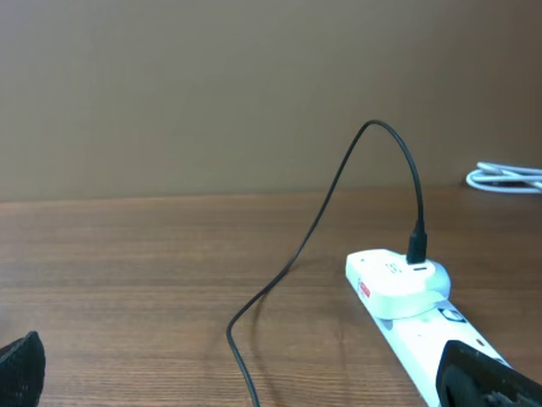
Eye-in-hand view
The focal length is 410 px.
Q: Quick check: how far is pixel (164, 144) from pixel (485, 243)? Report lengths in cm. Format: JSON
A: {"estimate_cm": 43.6}
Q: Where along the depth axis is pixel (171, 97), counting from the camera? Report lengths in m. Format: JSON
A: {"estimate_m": 0.565}
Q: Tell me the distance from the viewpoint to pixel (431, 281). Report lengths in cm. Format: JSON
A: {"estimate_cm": 32.8}
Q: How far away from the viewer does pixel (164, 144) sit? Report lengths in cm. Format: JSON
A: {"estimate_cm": 59.5}
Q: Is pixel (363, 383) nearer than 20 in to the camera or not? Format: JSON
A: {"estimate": true}
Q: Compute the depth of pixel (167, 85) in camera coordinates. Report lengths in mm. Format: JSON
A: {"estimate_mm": 557}
